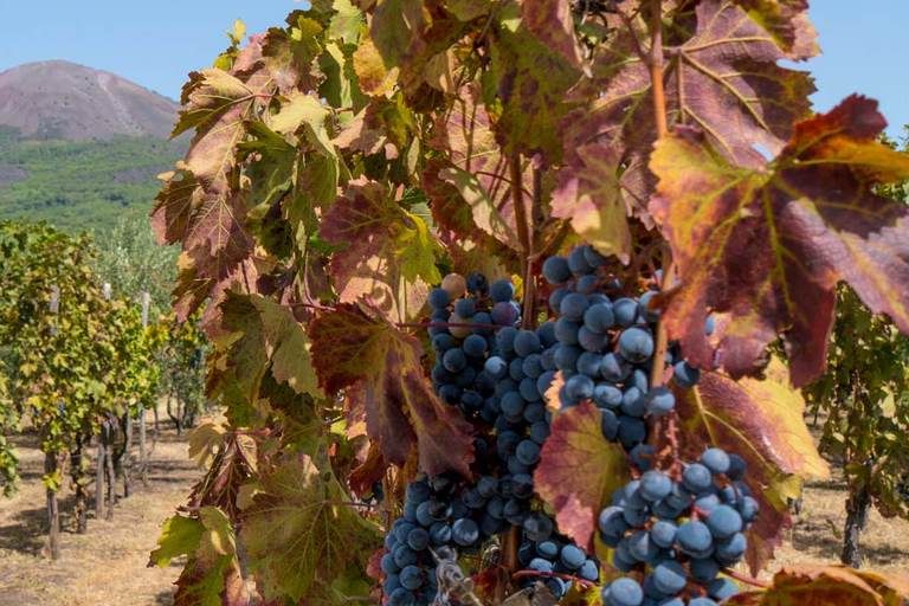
Q1. In the real world, how wide is the grape leaf @ (754, 440) in centimetres?
A1. 8.2 cm.

Q2. To grasp the vine stem @ (523, 238), what opening width is needed in centimetres?
A2. 0.8 cm.

Q3. which one closer to camera, the leaf stem @ (447, 324) or the bunch of dark grapes @ (610, 348)?
A3. The bunch of dark grapes.

Q4. Hey, how wide's the leaf stem @ (447, 324) in centimetres?
A4. 0.3 cm.

Q5. How far from the camera would you say the vine stem @ (523, 238) is in centimetres?
A5. 74.2 cm.

